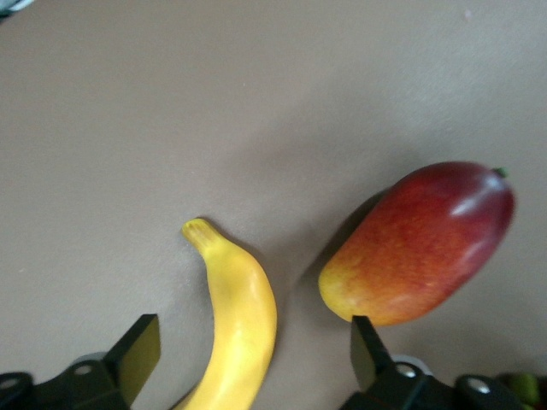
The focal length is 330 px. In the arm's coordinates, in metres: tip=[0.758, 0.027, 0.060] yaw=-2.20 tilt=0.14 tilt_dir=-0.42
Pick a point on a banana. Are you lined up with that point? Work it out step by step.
Banana: pixel (238, 317)
Going straight down, the gripper lands at: (260, 315)
Gap right in the image ≈ -0.013 m
Gap up in the image ≈ -0.001 m
Image right, in the arm's axes = (cos(yaw), sin(yaw)) = (cos(-2.20), sin(-2.20)) = (-0.589, -0.808)
Image up, in the arm's axes = (-sin(yaw), cos(yaw)) = (0.808, -0.589)
Move = gap right × image right + gap up × image up = -0.013 × (-0.589, -0.808) + (-0.001) × (0.808, -0.589) = (0.007, 0.011) m
Target = tip + move = (0.758, 0.027) + (0.007, 0.011) = (0.765, 0.038) m
Distance to move = √(0.007² + 0.011²) = 0.013 m
Lined up (within 0.02 m)? 0.013 < 0.02, so yes
